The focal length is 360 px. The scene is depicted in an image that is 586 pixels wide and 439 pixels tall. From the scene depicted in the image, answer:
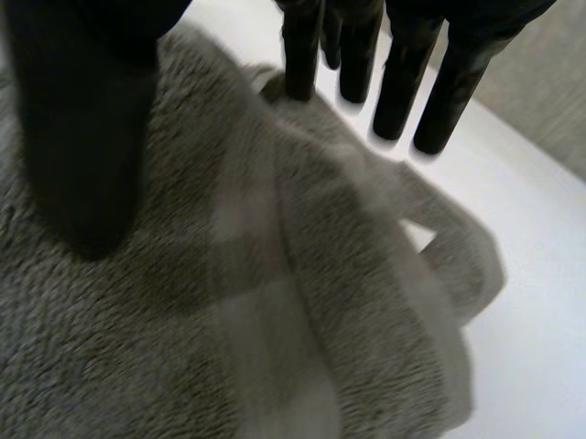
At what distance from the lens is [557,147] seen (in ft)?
1.86

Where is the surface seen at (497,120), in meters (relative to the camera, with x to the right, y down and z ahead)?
(0.358, -0.166, 0.616)

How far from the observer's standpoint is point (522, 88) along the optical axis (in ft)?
1.94

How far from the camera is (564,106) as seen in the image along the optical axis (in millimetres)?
552

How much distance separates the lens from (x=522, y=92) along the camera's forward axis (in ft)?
1.95

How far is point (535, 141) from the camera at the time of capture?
0.59 metres

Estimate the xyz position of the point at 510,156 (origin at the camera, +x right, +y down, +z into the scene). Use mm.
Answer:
(314, -85, 509)

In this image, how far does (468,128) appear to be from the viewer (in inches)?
20.98

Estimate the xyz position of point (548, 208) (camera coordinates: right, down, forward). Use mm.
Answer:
(313, -10, 433)

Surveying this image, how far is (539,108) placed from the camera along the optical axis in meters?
0.58

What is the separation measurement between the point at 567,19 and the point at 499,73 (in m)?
0.11

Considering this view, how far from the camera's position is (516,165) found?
0.49 metres

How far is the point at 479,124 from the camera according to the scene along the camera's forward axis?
560 millimetres
